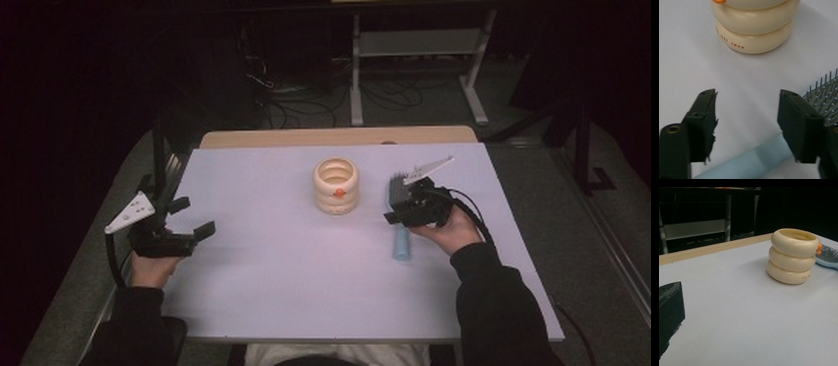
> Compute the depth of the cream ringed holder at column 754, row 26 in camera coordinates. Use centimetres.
17.2 cm
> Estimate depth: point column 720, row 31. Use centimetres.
20.2 cm
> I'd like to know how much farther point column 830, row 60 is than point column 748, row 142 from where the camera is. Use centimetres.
4.6 cm
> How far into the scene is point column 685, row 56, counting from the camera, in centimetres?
21.9 cm
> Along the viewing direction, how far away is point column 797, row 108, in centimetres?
8.2 cm
